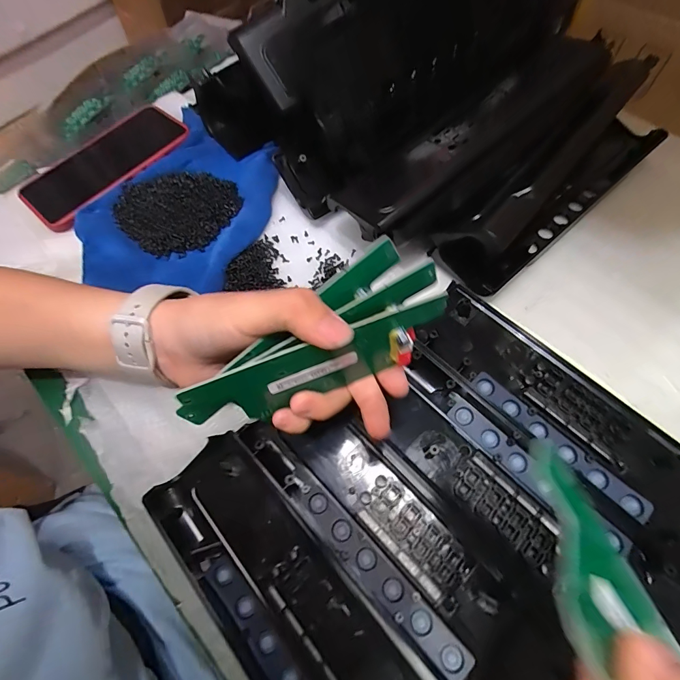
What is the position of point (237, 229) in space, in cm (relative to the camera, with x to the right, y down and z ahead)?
(-9.2, -10.0, 35.0)

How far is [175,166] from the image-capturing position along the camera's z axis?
0.38m

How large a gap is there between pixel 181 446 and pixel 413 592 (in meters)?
0.18

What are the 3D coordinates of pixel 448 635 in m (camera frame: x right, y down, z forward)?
(0.062, 0.168, 0.220)

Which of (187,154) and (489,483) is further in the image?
(187,154)

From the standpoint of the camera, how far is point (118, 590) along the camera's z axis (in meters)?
0.32

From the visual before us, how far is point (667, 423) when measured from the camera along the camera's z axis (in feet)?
0.86

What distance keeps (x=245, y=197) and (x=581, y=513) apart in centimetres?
36.5

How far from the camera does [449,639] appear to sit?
0.22 m

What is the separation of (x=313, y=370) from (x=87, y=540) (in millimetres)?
299

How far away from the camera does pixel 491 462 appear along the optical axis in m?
0.26

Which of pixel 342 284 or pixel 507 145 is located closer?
pixel 342 284

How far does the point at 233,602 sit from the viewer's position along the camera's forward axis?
9.18 inches

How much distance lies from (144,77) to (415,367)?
0.92 meters

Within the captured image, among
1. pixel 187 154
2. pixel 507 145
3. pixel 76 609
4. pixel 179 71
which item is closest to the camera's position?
pixel 76 609

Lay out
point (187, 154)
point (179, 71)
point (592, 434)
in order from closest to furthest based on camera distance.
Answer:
point (592, 434)
point (187, 154)
point (179, 71)

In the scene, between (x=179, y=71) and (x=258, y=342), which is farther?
(x=179, y=71)

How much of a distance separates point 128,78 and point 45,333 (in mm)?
819

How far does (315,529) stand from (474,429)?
0.411ft

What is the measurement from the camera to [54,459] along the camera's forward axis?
1.28 metres

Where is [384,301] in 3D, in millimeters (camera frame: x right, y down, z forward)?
(23, -19, 196)

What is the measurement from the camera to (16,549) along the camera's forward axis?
0.719ft

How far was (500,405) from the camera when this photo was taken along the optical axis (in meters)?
0.27
